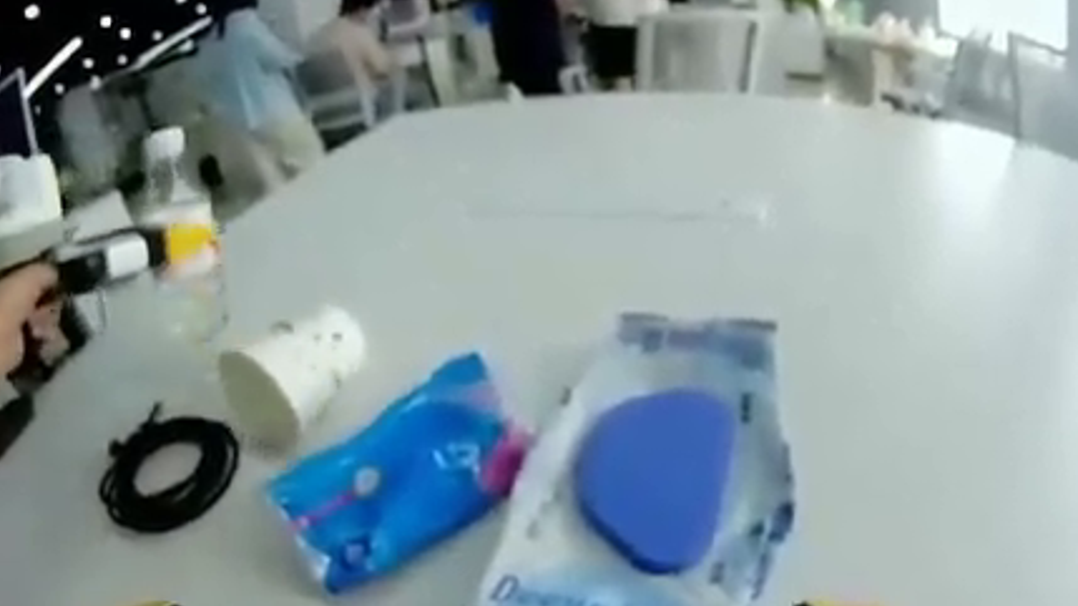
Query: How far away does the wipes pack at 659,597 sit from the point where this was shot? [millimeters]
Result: The wipes pack at 659,597 sits 191 mm from the camera.
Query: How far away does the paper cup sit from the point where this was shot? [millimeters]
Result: The paper cup sits 292 mm from the camera.
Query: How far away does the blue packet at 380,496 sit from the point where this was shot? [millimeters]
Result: The blue packet at 380,496 sits 249 mm from the camera.
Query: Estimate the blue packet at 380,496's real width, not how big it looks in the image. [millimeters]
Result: The true width of the blue packet at 380,496 is 64 mm.
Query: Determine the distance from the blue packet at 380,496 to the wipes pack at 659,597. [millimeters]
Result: The estimated distance from the wipes pack at 659,597 to the blue packet at 380,496 is 136 mm.
